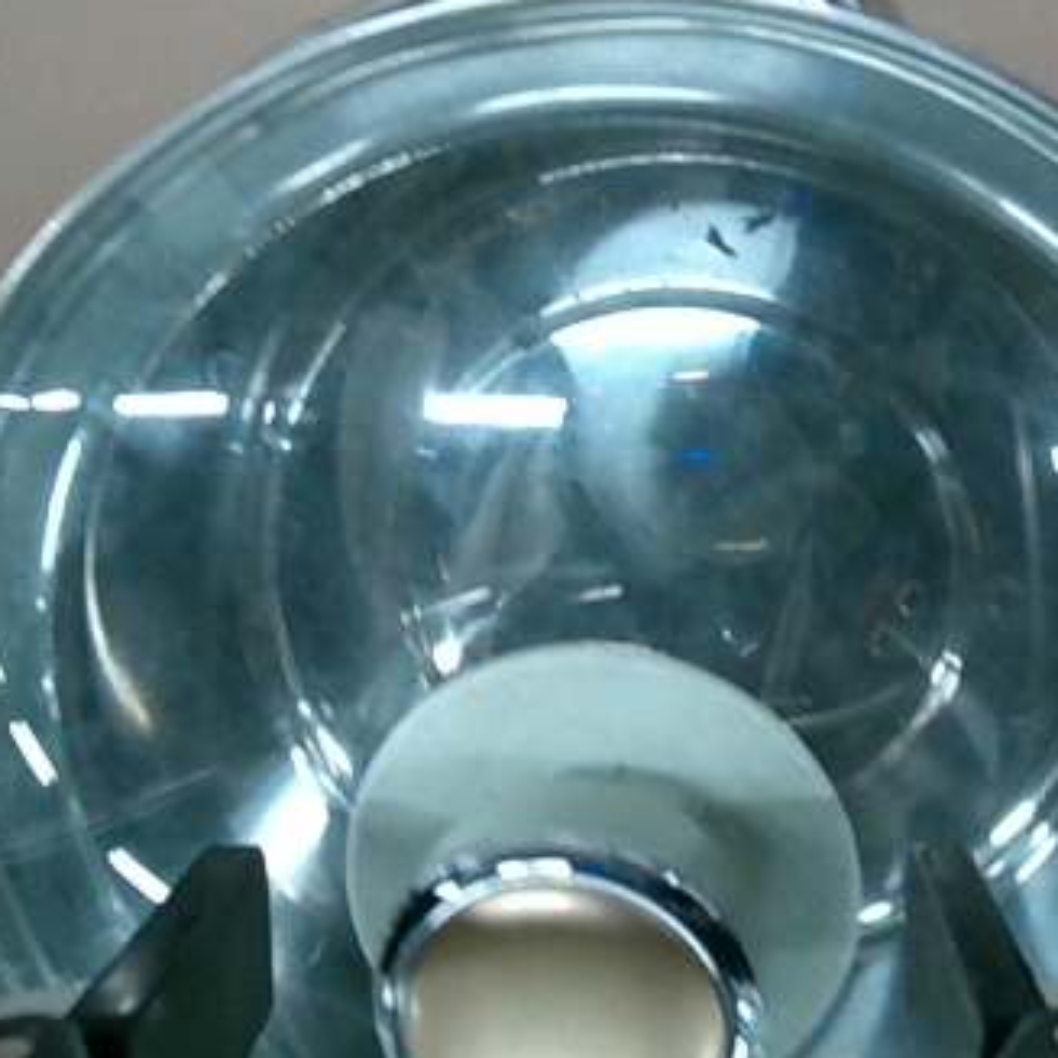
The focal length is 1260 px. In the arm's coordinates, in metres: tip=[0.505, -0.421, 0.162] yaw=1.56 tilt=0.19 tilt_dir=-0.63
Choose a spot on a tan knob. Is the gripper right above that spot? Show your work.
Tan knob: pixel (564, 1024)
Going straight down, the gripper lands at: (588, 886)
Offset right in the picture: about 0.001 m
Offset up in the picture: about -0.002 m
Picture right, in the arm's axes = (cos(yaw), sin(yaw)) = (cos(1.56), sin(1.56)) = (0.011, 1.000)
Picture up, in the arm's axes = (-sin(yaw), cos(yaw)) = (-1.000, 0.011)
Move = offset right * picture right + offset up * picture up = 0.001 * (0.011, 1.000) + (-0.002) * (-1.000, 0.011) = (0.002, 0.001) m
Target = tip + move = (0.505, -0.421) + (0.002, 0.001) = (0.507, -0.420) m
Length of the move = sqrt(0.002^2 + 0.001^2) = 0.002 m
Lined up (within 0.02 m)? 0.002 < 0.02, so yes
